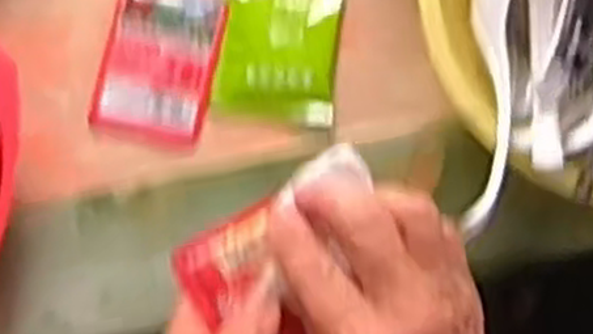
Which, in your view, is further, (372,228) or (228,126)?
(228,126)

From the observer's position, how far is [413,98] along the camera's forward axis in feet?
2.15

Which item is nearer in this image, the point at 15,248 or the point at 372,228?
the point at 372,228

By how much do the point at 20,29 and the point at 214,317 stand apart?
1.016 ft

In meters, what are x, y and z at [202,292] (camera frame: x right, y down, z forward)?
(-0.039, 0.052, 0.436)

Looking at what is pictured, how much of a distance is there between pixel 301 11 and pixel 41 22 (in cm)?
16.4

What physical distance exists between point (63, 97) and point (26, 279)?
0.376 feet

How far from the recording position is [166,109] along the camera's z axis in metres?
0.67

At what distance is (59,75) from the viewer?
0.67 metres

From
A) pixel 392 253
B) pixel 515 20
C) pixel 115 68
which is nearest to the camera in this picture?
pixel 392 253

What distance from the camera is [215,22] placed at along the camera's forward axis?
2.205ft

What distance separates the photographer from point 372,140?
0.66 m

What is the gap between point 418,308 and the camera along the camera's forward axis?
1.278 ft

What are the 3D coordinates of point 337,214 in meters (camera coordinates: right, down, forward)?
(0.016, 0.018, 0.409)

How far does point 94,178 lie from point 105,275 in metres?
0.06

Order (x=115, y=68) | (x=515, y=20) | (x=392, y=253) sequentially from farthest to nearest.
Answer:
1. (x=115, y=68)
2. (x=515, y=20)
3. (x=392, y=253)

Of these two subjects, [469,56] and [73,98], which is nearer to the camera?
[469,56]

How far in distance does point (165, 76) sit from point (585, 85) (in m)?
0.26

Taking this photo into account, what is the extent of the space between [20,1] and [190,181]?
0.16 metres

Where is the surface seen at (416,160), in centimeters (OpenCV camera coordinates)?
(7.6, -0.4, 65.6)

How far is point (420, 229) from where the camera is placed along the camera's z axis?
409 millimetres

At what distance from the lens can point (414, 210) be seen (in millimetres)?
412

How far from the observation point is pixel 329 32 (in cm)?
66.5
